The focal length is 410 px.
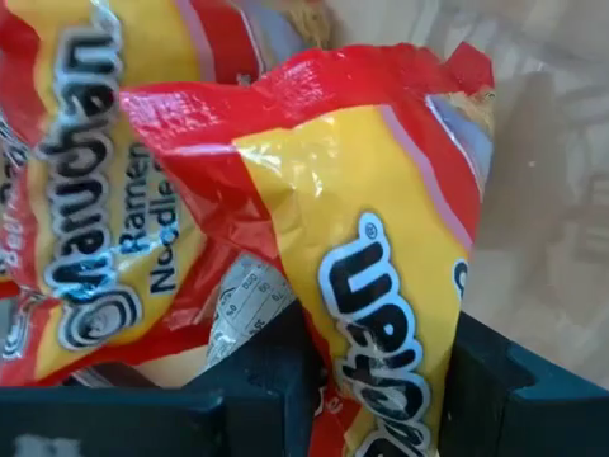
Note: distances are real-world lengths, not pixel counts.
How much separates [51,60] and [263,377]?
0.250ft

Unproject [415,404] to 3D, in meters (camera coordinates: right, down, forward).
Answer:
(0.020, 0.032, 0.073)

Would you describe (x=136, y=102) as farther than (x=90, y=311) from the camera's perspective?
No

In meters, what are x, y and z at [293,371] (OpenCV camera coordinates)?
(-0.002, 0.023, 0.065)

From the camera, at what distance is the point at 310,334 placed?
3.07 inches

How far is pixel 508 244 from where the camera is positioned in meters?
0.152

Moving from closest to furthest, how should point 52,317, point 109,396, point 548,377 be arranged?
point 109,396 → point 548,377 → point 52,317

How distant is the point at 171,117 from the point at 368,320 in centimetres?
4.5

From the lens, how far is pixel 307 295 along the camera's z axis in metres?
0.066

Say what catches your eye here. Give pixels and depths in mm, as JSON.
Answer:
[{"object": "red-and-yellow packet", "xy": [388, 380], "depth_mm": 70}]

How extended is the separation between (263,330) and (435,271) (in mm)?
34

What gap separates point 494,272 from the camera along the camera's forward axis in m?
0.156

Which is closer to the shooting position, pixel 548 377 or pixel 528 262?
pixel 548 377

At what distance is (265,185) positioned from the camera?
0.208 feet

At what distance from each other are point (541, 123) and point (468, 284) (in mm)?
66

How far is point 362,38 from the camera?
0.158m

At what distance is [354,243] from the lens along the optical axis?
0.064 meters

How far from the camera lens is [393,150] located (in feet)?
0.218
